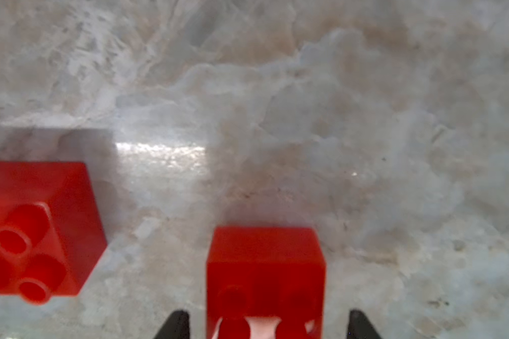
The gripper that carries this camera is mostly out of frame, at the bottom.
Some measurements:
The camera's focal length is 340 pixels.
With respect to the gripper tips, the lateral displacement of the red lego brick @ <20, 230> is 6.3 centimetres left.
